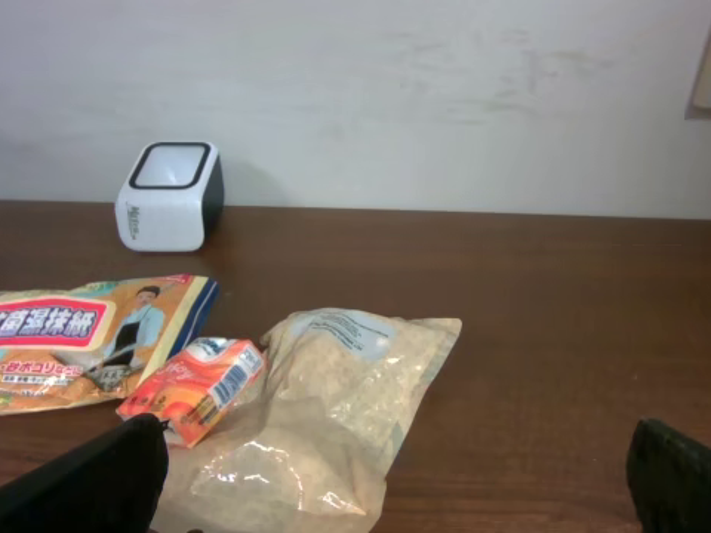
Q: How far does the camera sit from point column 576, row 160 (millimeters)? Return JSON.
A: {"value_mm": 576}
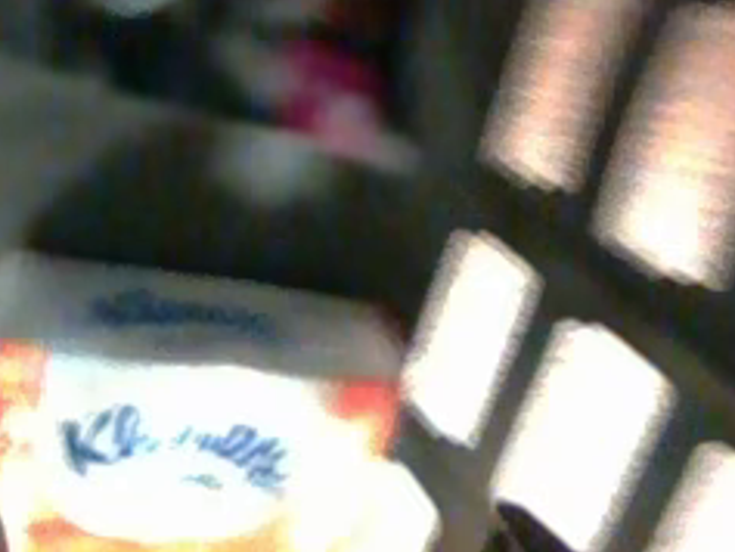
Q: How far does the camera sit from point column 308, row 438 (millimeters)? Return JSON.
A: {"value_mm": 132}
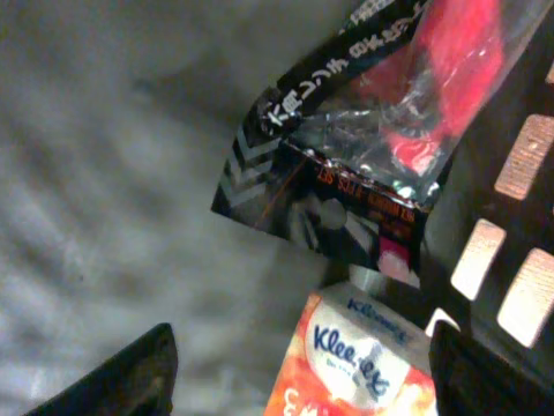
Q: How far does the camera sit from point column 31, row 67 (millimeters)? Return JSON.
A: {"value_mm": 112}
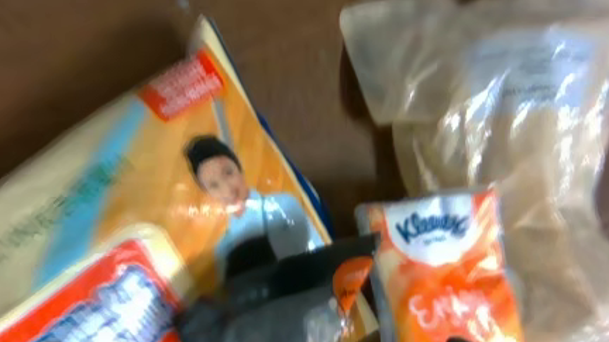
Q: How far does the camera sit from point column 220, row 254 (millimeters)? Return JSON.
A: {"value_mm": 144}
